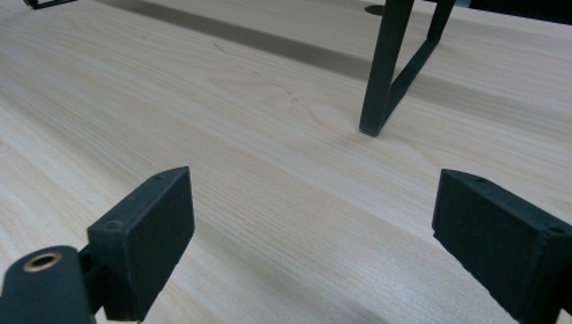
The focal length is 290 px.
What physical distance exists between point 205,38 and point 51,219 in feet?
0.601

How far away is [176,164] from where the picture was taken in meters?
0.132

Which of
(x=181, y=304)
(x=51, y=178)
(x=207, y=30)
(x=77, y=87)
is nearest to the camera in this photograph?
(x=181, y=304)

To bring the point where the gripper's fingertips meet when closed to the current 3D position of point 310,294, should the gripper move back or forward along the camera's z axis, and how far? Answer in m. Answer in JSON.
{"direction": "back", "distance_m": 0.023}

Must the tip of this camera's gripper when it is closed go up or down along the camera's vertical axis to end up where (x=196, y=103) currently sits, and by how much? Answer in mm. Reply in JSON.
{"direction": "up", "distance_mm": 40}

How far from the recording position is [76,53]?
0.221 meters

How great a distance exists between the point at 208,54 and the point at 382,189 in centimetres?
16.6

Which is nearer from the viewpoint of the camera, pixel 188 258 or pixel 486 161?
pixel 188 258

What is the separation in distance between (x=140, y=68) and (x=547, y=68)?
283 millimetres

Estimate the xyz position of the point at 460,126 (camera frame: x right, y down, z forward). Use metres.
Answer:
(0.092, -0.019, 0.154)

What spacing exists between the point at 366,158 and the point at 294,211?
0.045m

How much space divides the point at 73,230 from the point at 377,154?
127 mm

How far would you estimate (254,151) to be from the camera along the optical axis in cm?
13.8

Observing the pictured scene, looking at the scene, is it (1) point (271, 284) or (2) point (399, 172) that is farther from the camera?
(2) point (399, 172)

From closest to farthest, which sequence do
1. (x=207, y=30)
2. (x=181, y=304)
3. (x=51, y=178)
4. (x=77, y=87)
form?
1. (x=181, y=304)
2. (x=51, y=178)
3. (x=77, y=87)
4. (x=207, y=30)

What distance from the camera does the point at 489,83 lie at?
0.620 ft

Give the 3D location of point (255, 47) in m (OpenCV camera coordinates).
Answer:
(-0.023, -0.089, 0.229)

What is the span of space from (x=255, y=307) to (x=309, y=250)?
0.025 metres

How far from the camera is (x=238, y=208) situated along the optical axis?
4.48 inches

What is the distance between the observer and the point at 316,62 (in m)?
0.210

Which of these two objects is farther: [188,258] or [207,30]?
[207,30]

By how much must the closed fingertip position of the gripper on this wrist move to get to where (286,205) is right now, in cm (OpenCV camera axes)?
(-0.8, 1.1, 0.3)

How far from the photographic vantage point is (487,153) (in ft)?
0.455

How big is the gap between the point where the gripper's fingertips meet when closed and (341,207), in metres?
0.017

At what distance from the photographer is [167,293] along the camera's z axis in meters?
0.089

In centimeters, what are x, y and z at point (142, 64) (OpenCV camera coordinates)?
(-10.2, -6.9, 20.7)

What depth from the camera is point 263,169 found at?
0.425ft
